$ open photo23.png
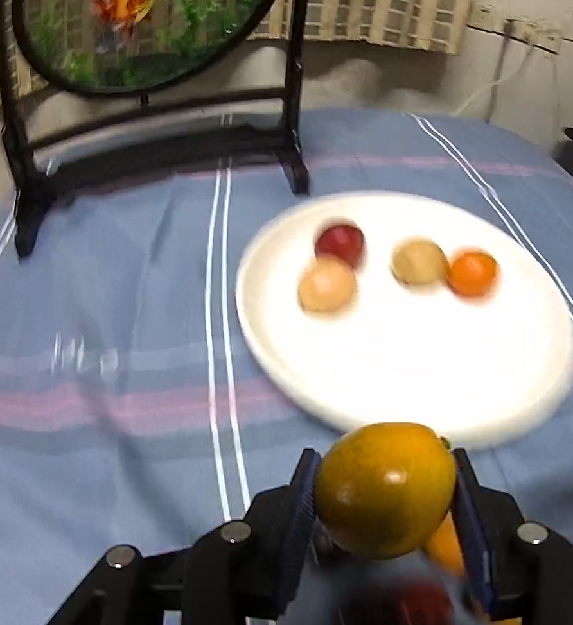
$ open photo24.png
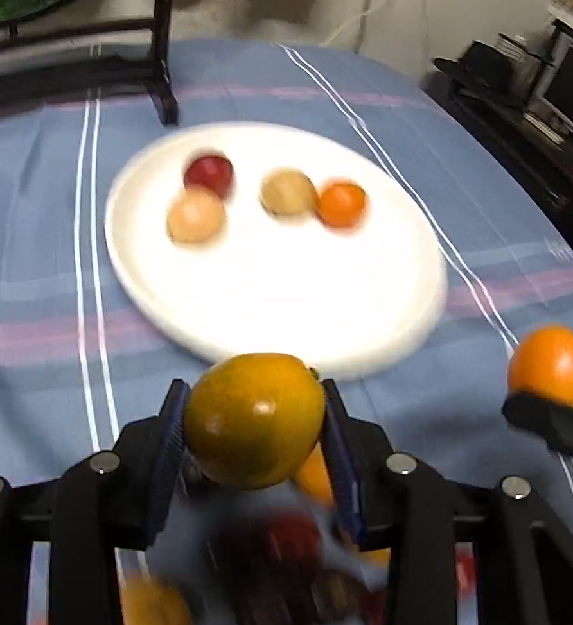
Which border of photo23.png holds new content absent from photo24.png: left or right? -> Left
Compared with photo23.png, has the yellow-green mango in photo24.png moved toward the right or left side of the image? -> Left
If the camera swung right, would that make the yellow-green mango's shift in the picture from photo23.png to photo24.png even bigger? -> Yes
